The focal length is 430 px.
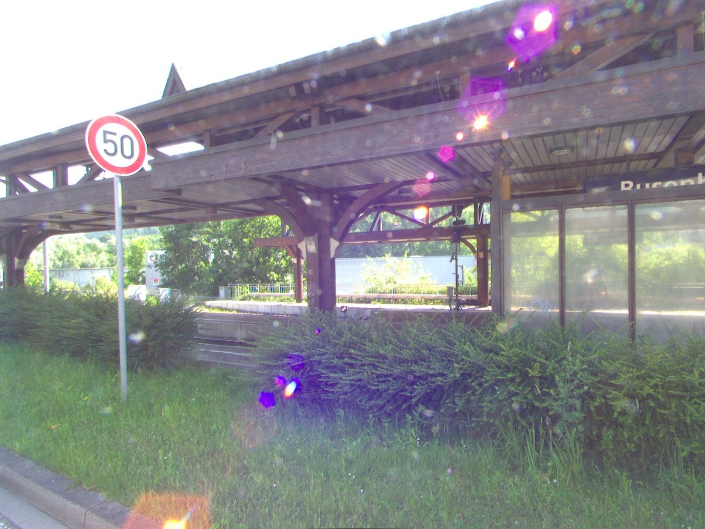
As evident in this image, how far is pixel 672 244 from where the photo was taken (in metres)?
3.89

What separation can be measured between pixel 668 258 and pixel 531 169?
241cm

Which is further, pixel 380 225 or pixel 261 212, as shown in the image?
pixel 380 225

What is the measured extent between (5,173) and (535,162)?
13388 millimetres

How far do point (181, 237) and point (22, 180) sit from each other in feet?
79.7

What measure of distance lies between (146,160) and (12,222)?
8610mm

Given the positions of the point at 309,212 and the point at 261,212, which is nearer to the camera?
the point at 309,212

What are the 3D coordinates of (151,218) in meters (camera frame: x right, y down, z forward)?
(-4.59, -1.01, 9.92)

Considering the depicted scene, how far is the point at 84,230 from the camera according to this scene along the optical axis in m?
12.6

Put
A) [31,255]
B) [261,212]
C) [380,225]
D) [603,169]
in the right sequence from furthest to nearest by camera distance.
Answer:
[380,225] → [31,255] → [261,212] → [603,169]

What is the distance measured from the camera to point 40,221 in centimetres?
1015

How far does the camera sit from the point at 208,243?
115ft

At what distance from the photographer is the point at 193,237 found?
35.9m

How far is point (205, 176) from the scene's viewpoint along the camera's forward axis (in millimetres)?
5772

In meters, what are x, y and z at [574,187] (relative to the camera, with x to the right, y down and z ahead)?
(3.43, -1.15, 6.70)

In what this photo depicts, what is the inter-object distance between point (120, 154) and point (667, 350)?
530 centimetres

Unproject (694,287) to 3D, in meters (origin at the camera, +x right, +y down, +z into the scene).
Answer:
(3.03, 0.20, 3.81)

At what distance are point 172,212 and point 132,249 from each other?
6472 centimetres

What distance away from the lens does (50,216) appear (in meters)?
9.41

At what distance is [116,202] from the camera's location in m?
7.27

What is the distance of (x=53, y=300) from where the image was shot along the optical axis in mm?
7125

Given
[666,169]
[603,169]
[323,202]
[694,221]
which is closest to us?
[694,221]

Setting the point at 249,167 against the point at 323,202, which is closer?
the point at 249,167
